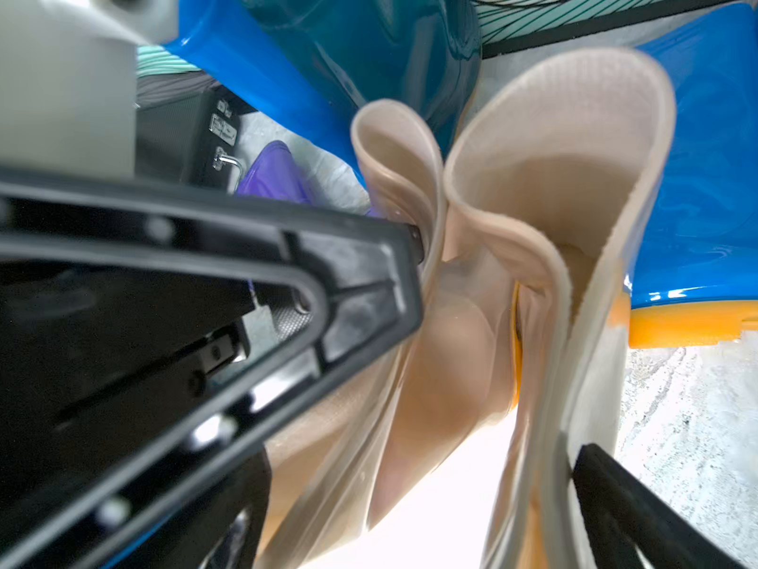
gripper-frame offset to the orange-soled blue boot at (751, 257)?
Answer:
234 mm to the right; 2 mm up; 146 mm forward
